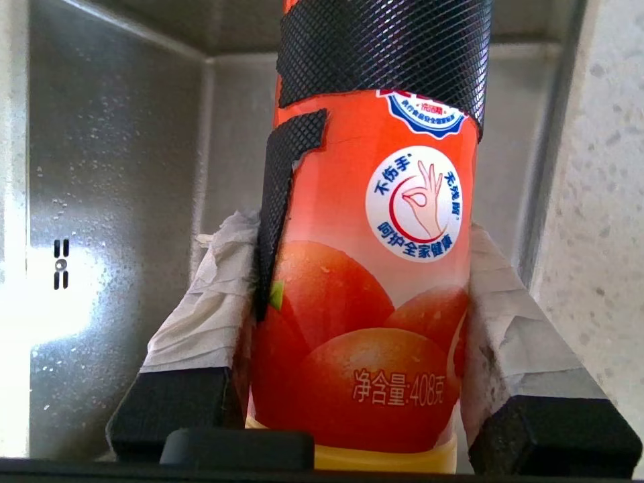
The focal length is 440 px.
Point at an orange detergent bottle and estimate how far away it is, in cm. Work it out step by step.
Position in the image: (356, 354)
Edges: (273, 273), (466, 287)
Apparent size = √((466 - 273)² + (287 - 273)²) = 194 px
Physical size ≈ 4.6 cm
Distance from the camera = focal length × physical size / apparent size = 440 × 4.6 / 194 = 10.4 cm
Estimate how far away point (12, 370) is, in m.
0.397
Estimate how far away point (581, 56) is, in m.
0.163
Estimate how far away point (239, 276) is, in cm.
10.8
